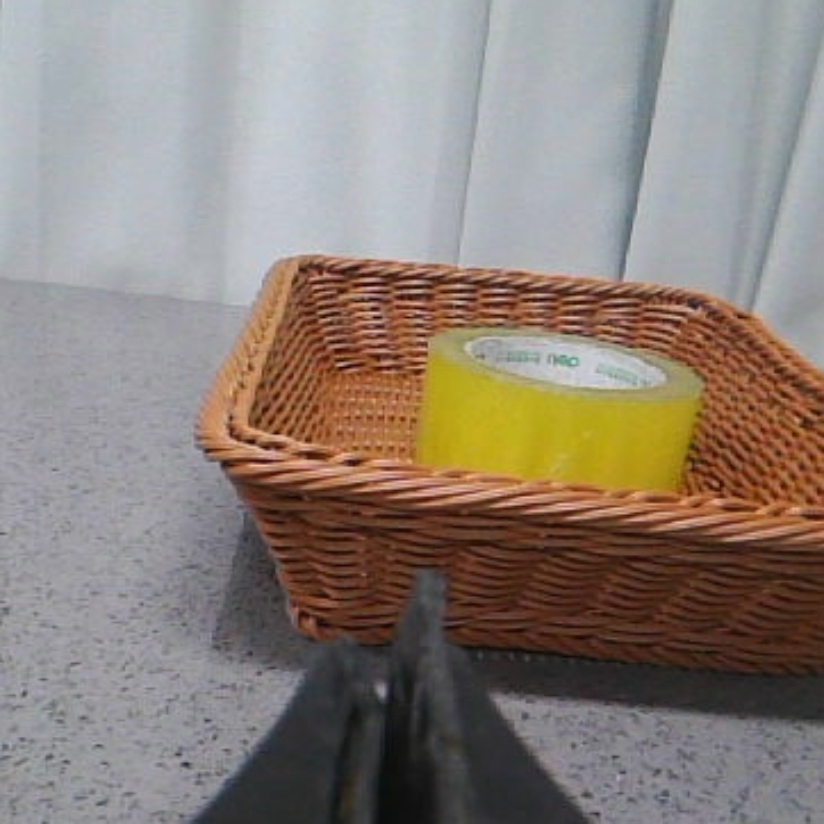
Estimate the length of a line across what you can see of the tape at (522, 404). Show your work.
True span ~ 10.3 cm
Edge pixels: (425, 391), (693, 425)
Apparent span = sqrt((693 - 425)**2 + (425 - 391)**2) = 270 px
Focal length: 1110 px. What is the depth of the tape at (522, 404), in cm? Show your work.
Distance = focal length * true span / apparent span = 1110 * 10.3 / 270 = 42.3 cm
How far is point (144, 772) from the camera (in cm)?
27.1
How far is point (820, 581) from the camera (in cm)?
31.3
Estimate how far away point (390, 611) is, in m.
0.327
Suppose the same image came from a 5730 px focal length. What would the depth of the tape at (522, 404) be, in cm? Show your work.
Distance = focal length * true span / apparent span = 5730 * 10.3 / 270 = 218.6 cm
